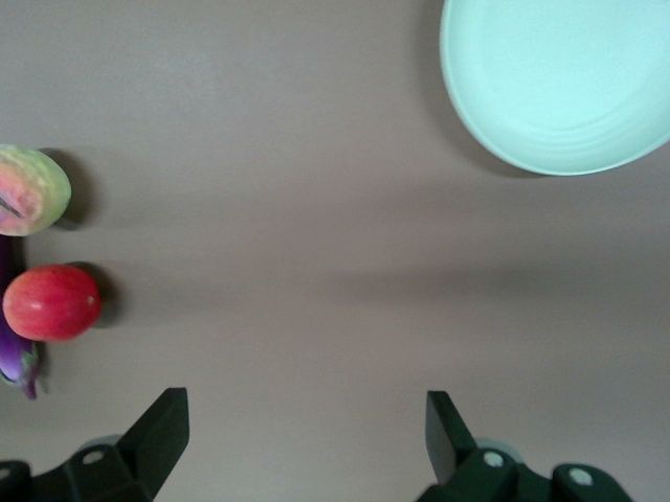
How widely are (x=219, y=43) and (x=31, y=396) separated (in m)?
0.460

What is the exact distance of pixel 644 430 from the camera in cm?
43.7

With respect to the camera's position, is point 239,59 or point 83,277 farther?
point 83,277

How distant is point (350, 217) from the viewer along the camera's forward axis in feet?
1.295

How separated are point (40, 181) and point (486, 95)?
397 millimetres

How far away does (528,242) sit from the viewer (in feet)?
1.274

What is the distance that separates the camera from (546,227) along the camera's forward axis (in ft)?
1.256

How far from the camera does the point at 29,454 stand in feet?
1.703

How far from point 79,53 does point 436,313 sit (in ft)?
1.382

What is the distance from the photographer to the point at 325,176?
0.385 metres

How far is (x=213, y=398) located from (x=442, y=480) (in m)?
0.402

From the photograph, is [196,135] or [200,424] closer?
[196,135]

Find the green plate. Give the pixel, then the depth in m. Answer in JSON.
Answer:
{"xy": [554, 84], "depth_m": 0.344}

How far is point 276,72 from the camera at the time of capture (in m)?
0.361

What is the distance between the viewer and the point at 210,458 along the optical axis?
49.7 centimetres

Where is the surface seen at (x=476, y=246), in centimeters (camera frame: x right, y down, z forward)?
(13.5, -0.6, 39.3)

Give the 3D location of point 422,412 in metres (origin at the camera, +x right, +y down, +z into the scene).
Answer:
(0.095, 0.180, 0.453)

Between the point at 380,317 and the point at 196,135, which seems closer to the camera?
the point at 196,135
